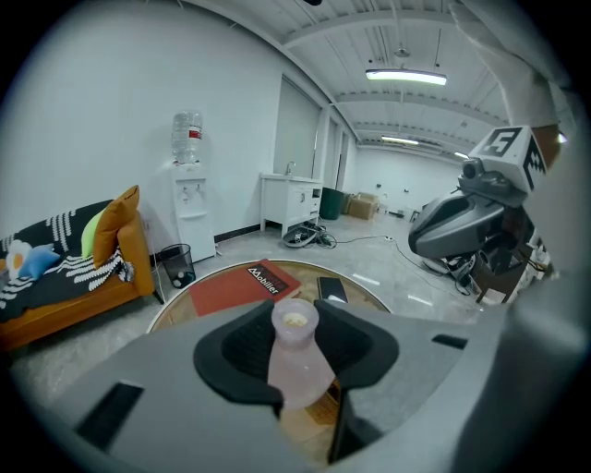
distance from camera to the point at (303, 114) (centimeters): 231
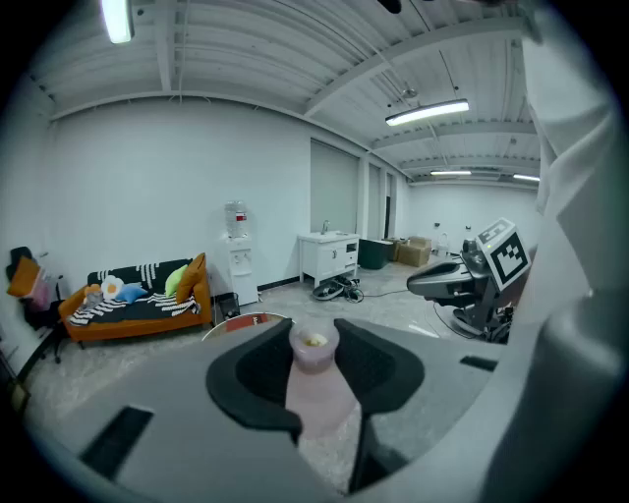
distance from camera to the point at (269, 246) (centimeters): 217
